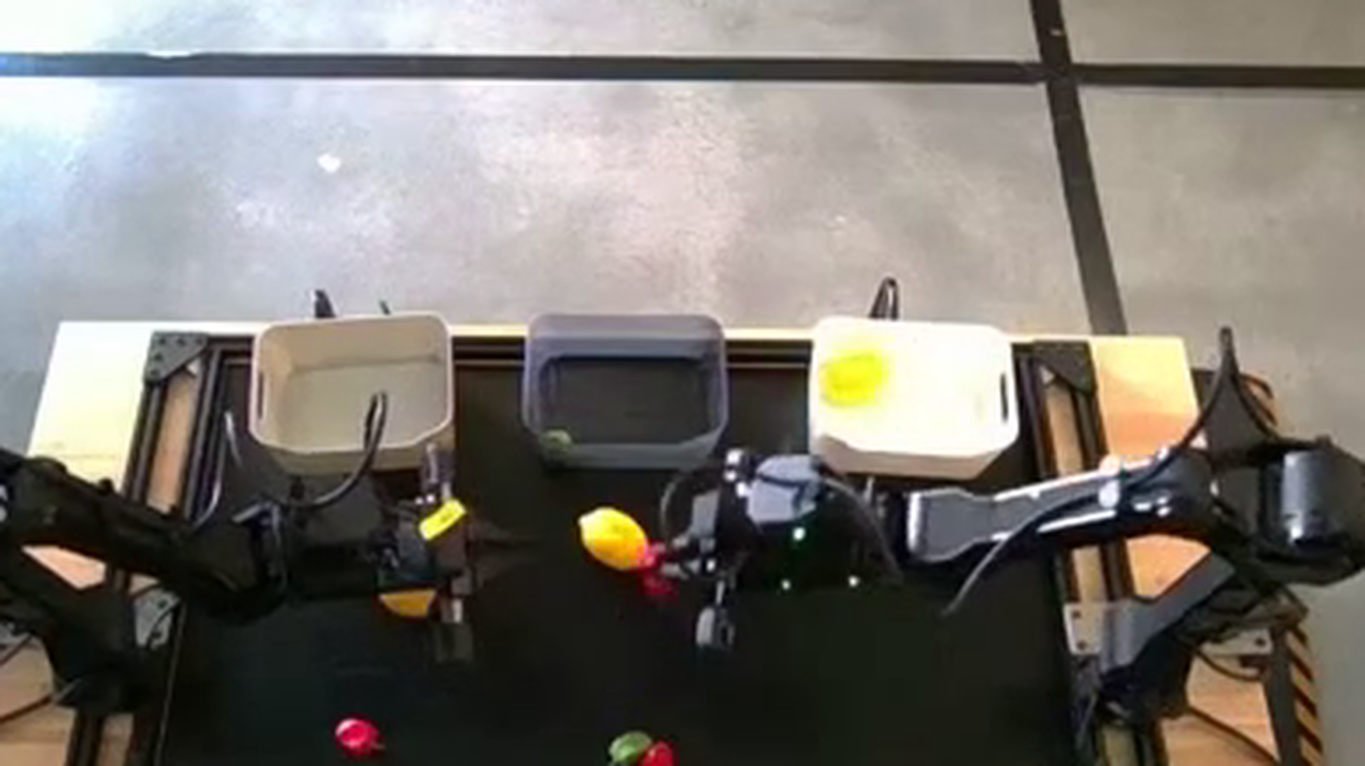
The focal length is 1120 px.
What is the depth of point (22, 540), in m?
0.723
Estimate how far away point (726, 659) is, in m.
0.910
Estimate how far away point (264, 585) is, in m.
0.868
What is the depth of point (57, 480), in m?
0.728
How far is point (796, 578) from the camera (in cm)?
89.5
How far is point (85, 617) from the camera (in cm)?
89.2
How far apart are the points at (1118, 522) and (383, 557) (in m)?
0.541
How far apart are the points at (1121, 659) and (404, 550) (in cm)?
58.3
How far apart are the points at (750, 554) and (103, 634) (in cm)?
52.4
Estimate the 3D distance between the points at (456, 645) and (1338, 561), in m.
0.615
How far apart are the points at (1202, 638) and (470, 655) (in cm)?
57.0
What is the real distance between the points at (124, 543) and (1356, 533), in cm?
78.7
